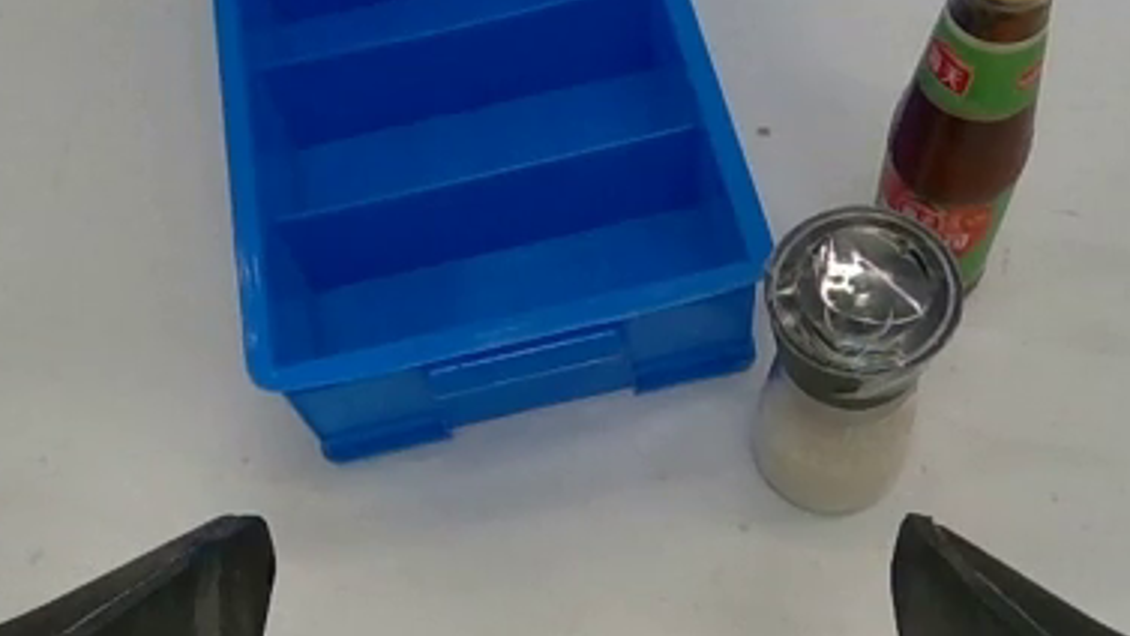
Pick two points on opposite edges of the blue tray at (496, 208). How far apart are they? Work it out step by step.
Actual size ≈ 19.7 cm
Opposite edges: (226, 127), (698, 22)
Size in the image = sqrt((698 - 226)^2 + (127 - 22)^2) = 484 px
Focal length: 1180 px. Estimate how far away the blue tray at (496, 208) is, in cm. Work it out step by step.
Distance = focal length * actual size / size in the image = 1180 * 19.7 / 484 = 48.0 cm
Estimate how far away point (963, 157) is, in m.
0.420
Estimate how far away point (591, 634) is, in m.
0.465
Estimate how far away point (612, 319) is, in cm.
42.9
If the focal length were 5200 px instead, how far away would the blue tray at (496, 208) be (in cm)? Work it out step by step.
Distance = focal length * actual size / size in the image = 5200 * 19.7 / 484 = 211.7 cm
